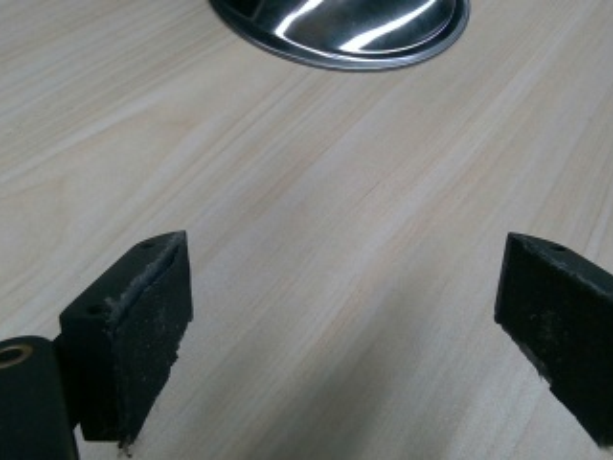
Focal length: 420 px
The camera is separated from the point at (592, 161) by 18.5 cm.
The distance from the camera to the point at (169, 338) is 8.1 cm.
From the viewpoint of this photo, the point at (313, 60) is 19.7 cm away.
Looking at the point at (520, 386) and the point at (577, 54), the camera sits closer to the point at (520, 386).
